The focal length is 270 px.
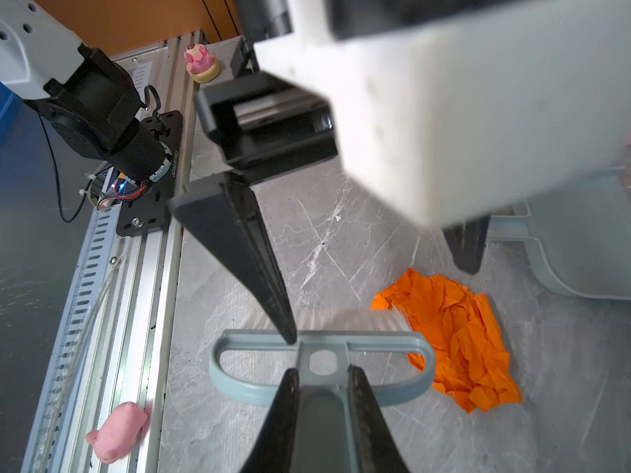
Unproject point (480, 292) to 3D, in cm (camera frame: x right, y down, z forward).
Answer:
(15.7, 5.0, 25.2)

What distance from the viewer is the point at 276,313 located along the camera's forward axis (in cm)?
11.7

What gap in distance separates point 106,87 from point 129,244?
0.570 feet

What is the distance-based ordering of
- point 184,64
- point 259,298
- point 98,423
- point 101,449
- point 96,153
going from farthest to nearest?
1. point 184,64
2. point 96,153
3. point 98,423
4. point 101,449
5. point 259,298

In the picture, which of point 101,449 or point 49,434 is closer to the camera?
point 101,449

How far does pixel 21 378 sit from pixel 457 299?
46.9 centimetres

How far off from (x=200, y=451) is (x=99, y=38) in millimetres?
696

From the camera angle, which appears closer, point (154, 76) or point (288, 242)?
point (288, 242)

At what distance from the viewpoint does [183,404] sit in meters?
0.268

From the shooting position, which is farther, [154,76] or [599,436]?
[154,76]

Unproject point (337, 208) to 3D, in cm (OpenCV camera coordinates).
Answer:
(2.6, -3.1, 31.5)

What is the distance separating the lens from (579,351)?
22.0 cm

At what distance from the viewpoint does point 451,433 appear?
21.7 cm

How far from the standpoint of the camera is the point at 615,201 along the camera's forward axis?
0.257 m

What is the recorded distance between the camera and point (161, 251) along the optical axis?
1.126 feet

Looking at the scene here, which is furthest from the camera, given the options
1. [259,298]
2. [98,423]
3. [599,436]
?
[98,423]

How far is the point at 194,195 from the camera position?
0.097m

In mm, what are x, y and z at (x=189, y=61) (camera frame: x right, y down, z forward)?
(-209, -273, 446)

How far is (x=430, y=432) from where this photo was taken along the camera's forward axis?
220mm

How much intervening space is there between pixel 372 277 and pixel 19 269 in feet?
1.540

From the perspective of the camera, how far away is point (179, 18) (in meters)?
0.511

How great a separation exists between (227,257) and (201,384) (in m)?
0.224

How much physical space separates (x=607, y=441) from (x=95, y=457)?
0.434m
